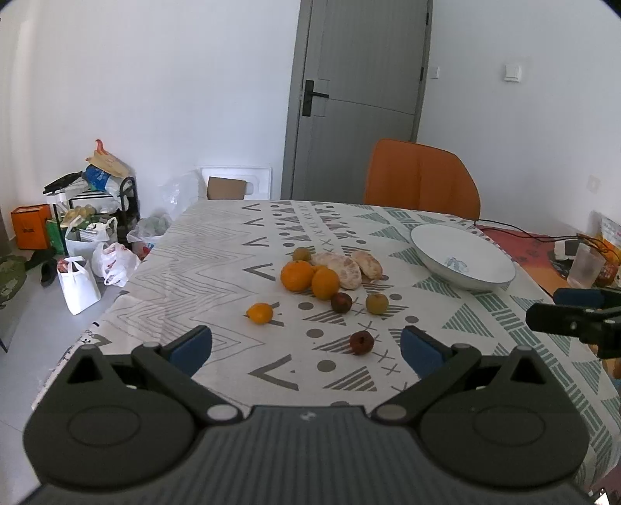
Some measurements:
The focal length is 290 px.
> How wide is the small orange fruit at pixel 324,284 from the gripper's point of view?
Around 3.4 centimetres.
> Judging from the image, how far is the small orange fruit at pixel 324,284 from the white bowl at pixel 458,255?
Around 30.8 centimetres.
> Distance of the white bowl at pixel 458,255 from the lens?
Around 49.7 centimetres.
> i need the depth for the small orange fruit at pixel 324,284
Around 34.4 centimetres.
